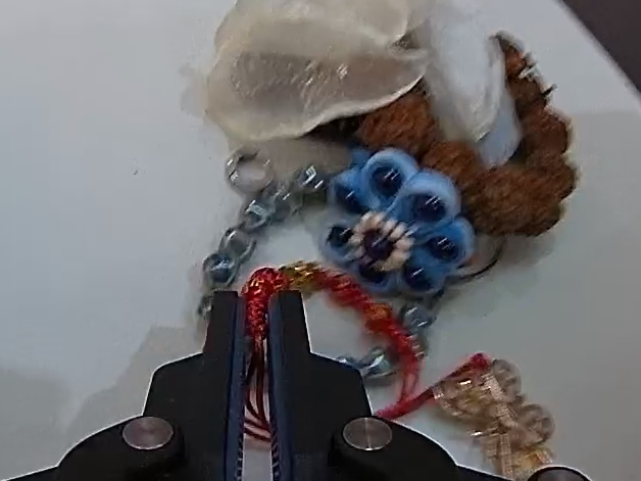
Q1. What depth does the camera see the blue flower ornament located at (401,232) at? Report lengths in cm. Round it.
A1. I'd say 15 centimeters.

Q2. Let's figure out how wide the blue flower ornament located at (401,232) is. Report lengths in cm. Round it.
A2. Maybe 4 centimeters.

